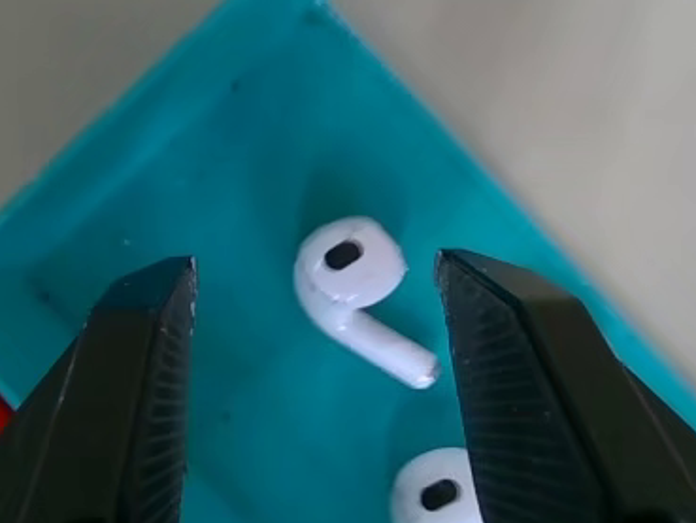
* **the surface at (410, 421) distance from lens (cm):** 14
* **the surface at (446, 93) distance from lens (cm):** 14
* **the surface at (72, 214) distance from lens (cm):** 12
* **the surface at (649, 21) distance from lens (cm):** 14
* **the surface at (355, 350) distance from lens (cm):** 13
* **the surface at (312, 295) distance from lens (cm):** 13
